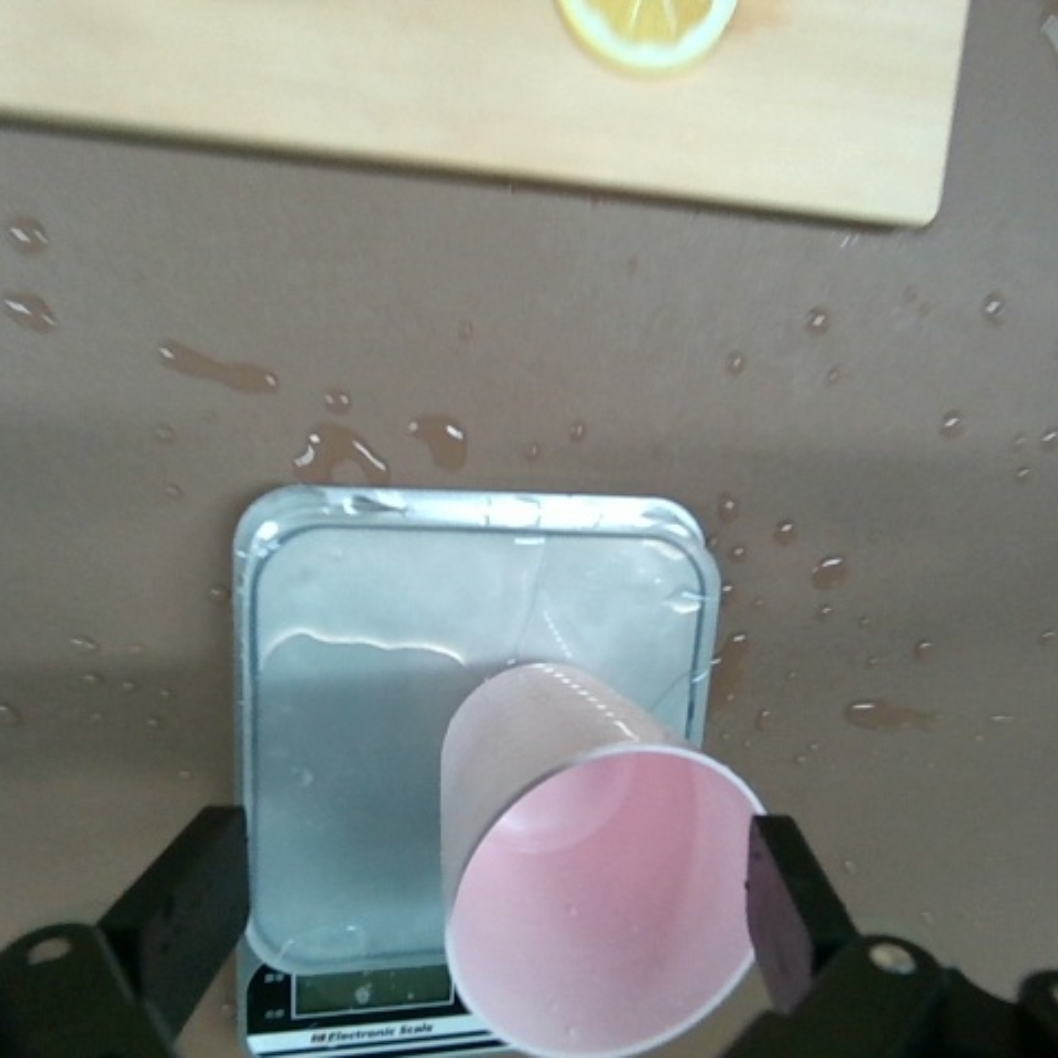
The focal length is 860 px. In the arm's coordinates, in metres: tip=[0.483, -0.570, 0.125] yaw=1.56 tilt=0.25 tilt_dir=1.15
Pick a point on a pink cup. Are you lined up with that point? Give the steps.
Pink cup: at (602, 891)
Spot straight below the gripper: (482, 803)
Error right in the picture ≈ 0.036 m
Error up in the picture ≈ -0.047 m
Picture right, in the arm's axes = (cos(yaw), sin(yaw)) = (cos(1.56), sin(1.56)) = (0.011, 1.000)
Picture up, in the arm's axes = (-sin(yaw), cos(yaw)) = (-1.000, 0.011)
Move = error right · picture right + error up · picture up = 0.036 · (0.011, 1.000) + (-0.047) · (-1.000, 0.011) = (0.047, 0.035) m
Goal = tip + move = (0.483, -0.570) + (0.047, 0.035) = (0.530, -0.535) m
Distance to move = √(0.047² + 0.035²) = 0.059 m
Lined up (within 0.02 m)? 0.059 ≥ 0.02, so no
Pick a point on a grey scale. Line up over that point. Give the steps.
Grey scale: at (373, 662)
Spot straight below the gripper: (482, 803)
Error right in the picture ≈ -0.021 m
Error up in the picture ≈ 0.012 m
Picture right, in the arm's axes = (cos(yaw), sin(yaw)) = (cos(1.56), sin(1.56)) = (0.011, 1.000)
Picture up, in the arm's axes = (-sin(yaw), cos(yaw)) = (-1.000, 0.011)
Move = error right · picture right + error up · picture up = -0.021 · (0.011, 1.000) + 0.012 · (-1.000, 0.011) = (-0.012, -0.021) m
Goal = tip + move = (0.483, -0.570) + (-0.012, -0.021) = (0.471, -0.591) m
Distance to move = √((-0.012)² + (-0.021)²) = 0.024 m
Lined up to begin with (within 0.02 m)? 0.024 ≥ 0.02, so no
